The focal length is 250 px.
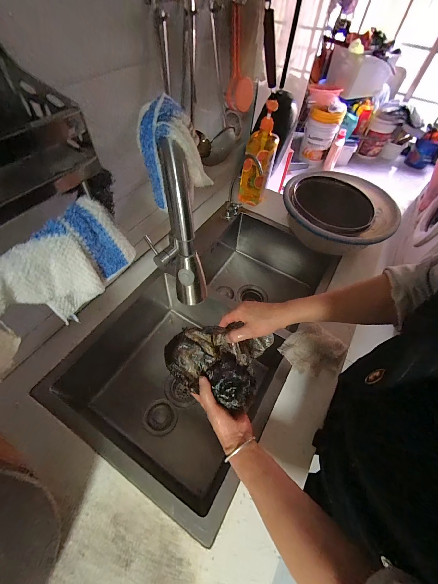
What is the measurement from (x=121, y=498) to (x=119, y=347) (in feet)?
1.385

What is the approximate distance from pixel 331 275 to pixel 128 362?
26.57 inches

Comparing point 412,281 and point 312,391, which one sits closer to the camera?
point 412,281

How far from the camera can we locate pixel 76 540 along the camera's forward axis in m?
0.389

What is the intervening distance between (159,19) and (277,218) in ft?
1.945

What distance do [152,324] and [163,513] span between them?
51.9 cm

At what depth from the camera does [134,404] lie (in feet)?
2.371

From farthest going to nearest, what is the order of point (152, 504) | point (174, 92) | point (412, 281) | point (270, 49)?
point (270, 49) > point (174, 92) > point (152, 504) > point (412, 281)

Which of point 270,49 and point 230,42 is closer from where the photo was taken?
point 230,42

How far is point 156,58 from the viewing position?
459mm

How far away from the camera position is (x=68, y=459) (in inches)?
17.60

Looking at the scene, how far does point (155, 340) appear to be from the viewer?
2.731 ft

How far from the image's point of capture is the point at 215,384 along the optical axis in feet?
1.464

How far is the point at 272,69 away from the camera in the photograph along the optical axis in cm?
75.0

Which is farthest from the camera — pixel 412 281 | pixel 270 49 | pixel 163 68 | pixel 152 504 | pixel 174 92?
pixel 270 49

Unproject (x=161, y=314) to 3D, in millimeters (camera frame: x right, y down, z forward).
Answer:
(-198, 78, 856)

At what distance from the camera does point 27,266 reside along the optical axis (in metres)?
0.284

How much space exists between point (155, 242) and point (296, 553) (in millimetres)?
698

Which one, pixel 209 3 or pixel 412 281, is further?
pixel 209 3

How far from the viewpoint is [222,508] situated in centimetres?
41.5

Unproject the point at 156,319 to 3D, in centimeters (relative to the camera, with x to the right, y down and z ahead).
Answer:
(-21.4, 9.4, 84.8)

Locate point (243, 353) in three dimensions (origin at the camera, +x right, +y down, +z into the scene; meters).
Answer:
(0.047, 0.115, 0.467)
